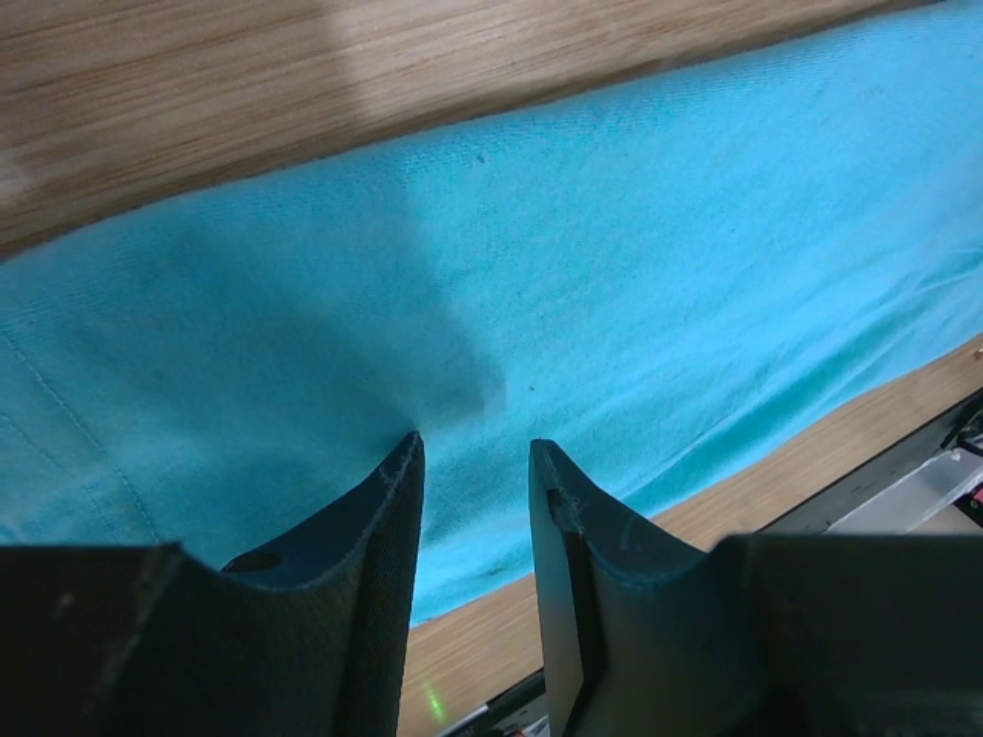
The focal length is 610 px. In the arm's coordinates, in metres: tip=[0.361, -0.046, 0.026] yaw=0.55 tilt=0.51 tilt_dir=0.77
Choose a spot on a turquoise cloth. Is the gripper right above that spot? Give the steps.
Turquoise cloth: at (650, 272)
Going straight down, the gripper lands at: (457, 413)
Error right in the image ≈ 0.057 m
Error up in the image ≈ 0.027 m
Image right, in the arm's axes = (cos(yaw), sin(yaw)) = (cos(0.55), sin(0.55)) = (0.853, 0.523)
Image up, in the arm's axes = (-sin(yaw), cos(yaw)) = (-0.523, 0.853)
Move = error right * image right + error up * image up = 0.057 * (0.853, 0.523) + 0.027 * (-0.523, 0.853) = (0.034, 0.053) m
New position = tip + move = (0.361, -0.046) + (0.034, 0.053) = (0.395, 0.007) m
Length of the move = sqrt(0.034^2 + 0.053^2) = 0.063 m
Lined up (within 0.02 m)? 0.063 >= 0.02, so no
